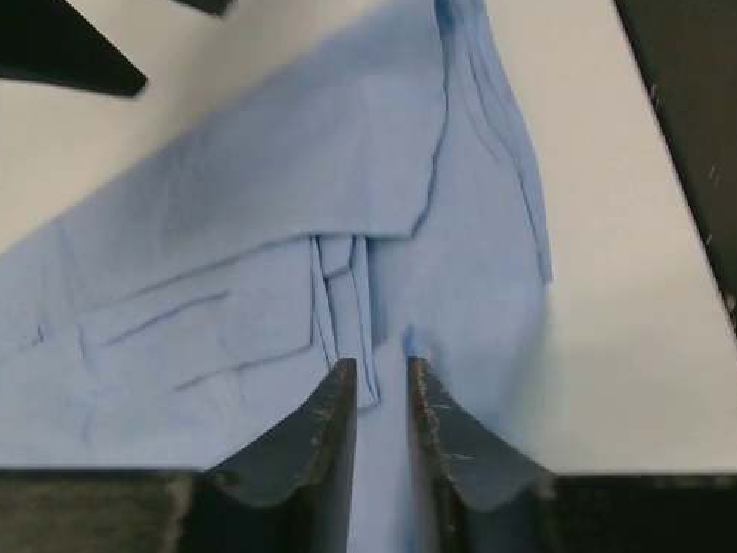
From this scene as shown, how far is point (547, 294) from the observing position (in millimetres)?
221

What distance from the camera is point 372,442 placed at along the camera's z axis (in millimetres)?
263

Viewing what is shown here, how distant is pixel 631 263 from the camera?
20.4cm

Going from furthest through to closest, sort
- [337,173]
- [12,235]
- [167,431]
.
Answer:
[12,235] > [167,431] > [337,173]

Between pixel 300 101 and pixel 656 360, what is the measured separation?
0.675ft

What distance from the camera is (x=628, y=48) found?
0.681ft

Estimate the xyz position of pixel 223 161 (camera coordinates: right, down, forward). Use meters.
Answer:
(-0.081, -0.065, 0.329)

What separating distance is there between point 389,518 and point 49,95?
398mm

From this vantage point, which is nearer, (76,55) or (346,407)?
(346,407)

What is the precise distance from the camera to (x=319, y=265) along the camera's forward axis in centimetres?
28.5

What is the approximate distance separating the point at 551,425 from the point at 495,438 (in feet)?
0.462

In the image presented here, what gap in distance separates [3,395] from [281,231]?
30.3 cm

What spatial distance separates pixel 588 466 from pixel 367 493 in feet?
0.340

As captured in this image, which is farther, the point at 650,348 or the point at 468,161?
the point at 468,161

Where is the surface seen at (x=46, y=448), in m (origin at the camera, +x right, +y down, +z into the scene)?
(-0.227, 0.121, 0.404)

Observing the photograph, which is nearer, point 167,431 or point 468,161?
point 468,161

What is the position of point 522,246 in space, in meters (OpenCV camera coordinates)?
(0.061, -0.012, 0.228)

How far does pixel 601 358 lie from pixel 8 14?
0.267m

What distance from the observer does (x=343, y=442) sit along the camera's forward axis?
0.322ft

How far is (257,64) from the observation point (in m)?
0.317

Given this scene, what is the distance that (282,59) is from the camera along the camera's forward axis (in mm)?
306

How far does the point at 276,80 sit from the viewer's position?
1.011 feet

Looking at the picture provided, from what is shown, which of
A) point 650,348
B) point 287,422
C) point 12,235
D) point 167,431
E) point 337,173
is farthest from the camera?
point 12,235
